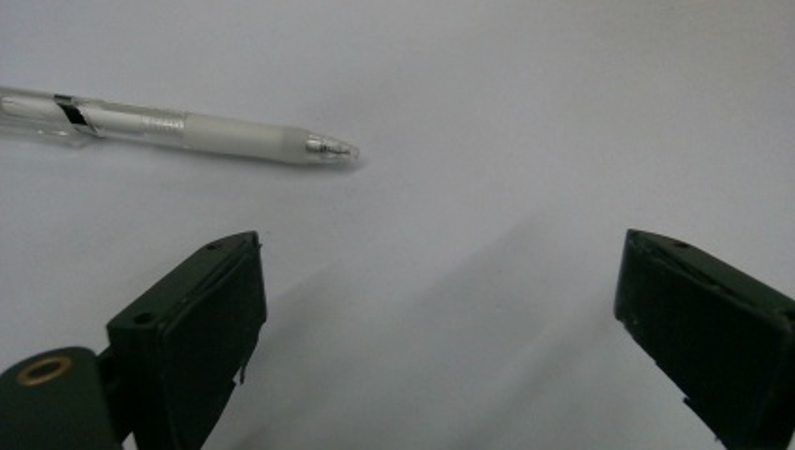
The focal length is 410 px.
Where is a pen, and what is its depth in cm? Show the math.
Position in the image: (70, 119)
Edges: (175, 148), (180, 110)
Span in the image = √((180 - 175)² + (148 - 110)²) = 38 px
Real span ≈ 1.2 cm
Distance from the camera = focal length × real span / span in the image = 410 × 1.2 / 38 = 12.9 cm
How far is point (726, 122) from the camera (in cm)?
15.3
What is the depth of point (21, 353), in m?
0.104
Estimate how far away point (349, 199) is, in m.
0.130
